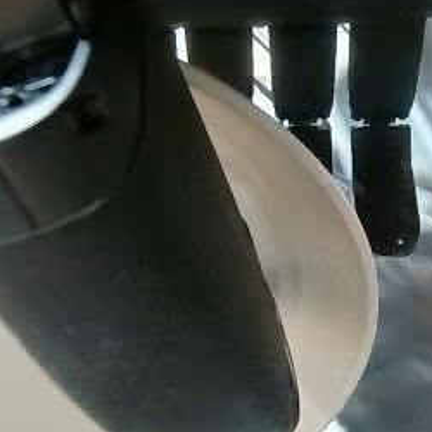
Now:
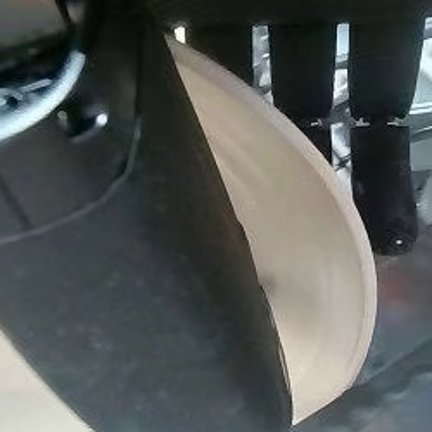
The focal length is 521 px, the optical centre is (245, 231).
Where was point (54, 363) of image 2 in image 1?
on the gripper
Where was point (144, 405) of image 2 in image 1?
on the gripper
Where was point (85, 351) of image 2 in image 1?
on the gripper
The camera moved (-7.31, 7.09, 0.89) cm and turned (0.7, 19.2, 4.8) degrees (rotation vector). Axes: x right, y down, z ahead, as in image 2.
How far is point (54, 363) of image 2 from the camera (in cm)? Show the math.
Same point in image 1: it moves with the camera, so can't triangulate
Estimated depth ≈ 6.3 cm
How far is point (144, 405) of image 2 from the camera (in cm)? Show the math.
Same point in image 1: it moves with the camera, so can't triangulate
Estimated depth ≈ 7.2 cm
